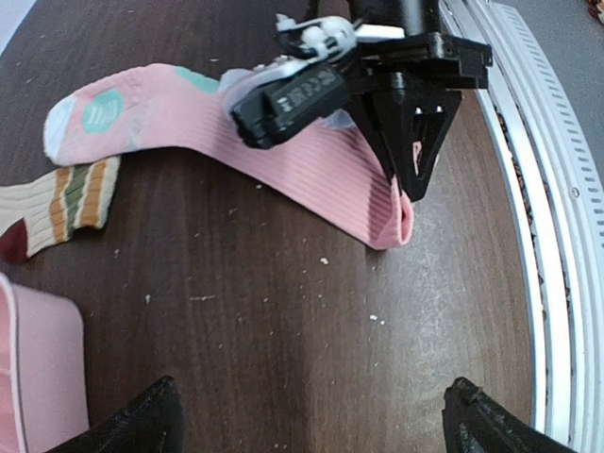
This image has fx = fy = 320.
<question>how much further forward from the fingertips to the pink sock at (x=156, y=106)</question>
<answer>Estimated 19.3 centimetres.</answer>
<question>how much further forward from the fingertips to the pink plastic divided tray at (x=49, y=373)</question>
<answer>Estimated 3.2 centimetres.</answer>
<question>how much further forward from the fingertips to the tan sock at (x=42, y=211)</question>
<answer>Estimated 14.6 centimetres.</answer>
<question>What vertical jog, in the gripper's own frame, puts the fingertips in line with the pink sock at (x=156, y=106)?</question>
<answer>Shift 9.1 centimetres up.</answer>
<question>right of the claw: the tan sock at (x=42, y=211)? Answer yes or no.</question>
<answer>No.</answer>
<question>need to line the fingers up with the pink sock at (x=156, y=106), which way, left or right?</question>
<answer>Hmm, left.</answer>
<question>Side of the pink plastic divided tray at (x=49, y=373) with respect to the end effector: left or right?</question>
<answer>I'd say left.</answer>
